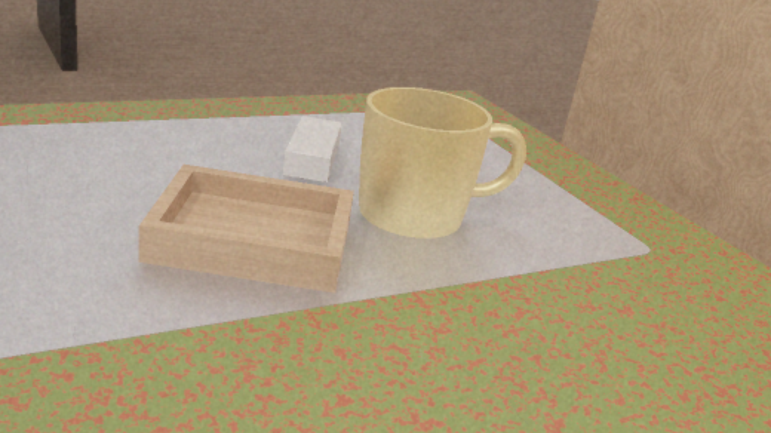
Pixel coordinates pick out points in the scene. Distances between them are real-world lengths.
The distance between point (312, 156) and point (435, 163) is 11.5 cm.
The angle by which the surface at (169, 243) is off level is 90 deg.
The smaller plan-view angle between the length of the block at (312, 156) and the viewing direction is 1 deg.
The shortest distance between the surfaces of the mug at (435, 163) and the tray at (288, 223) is 1.1 cm.
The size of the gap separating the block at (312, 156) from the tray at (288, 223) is 5.8 cm.
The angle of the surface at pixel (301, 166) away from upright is 0 deg.
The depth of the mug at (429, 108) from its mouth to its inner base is 7.4 cm.
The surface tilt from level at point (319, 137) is 0 deg.
